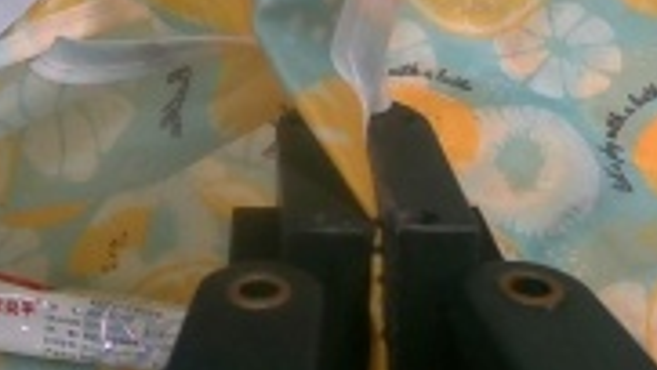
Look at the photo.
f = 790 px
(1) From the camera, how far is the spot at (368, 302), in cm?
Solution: 8.4 centimeters.
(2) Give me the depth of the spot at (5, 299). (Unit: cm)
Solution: 22.2 centimeters.
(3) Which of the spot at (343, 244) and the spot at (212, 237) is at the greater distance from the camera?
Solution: The spot at (212, 237).
